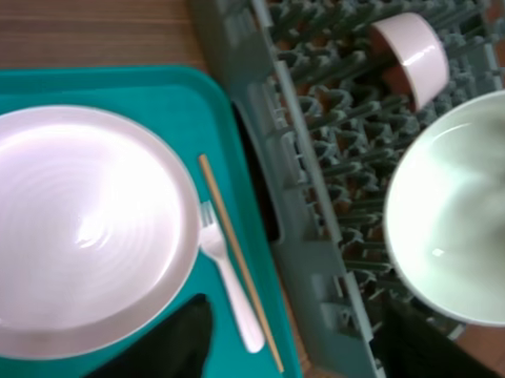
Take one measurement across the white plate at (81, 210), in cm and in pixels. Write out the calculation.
Actual size ≈ 18.7 cm
Edges: (80, 107), (80, 353)
Size in pixels = 353 - 107 = 246 px
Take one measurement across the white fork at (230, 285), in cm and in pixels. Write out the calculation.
Actual size ≈ 14.6 cm
Edges: (202, 214), (256, 351)
Size in pixels = √((256 - 202)² + (351 - 214)²) = 147 px
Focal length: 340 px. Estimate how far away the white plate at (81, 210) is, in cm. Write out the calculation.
Distance from the camera = focal length × actual size / size in pixels = 340 × 18.7 / 246 = 25.8 cm
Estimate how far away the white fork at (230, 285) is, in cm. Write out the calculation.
Distance from the camera = focal length × actual size / size in pixels = 340 × 14.6 / 147 = 33.8 cm
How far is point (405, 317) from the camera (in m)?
0.079
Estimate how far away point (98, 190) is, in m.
0.279
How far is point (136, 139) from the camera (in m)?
0.292
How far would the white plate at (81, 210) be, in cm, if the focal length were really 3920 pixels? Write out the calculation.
Distance from the camera = focal length × actual size / size in pixels = 3920 × 18.7 / 246 = 298.0 cm
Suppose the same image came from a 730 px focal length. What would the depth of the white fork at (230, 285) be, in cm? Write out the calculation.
Distance from the camera = focal length × actual size / size in pixels = 730 × 14.6 / 147 = 72.5 cm
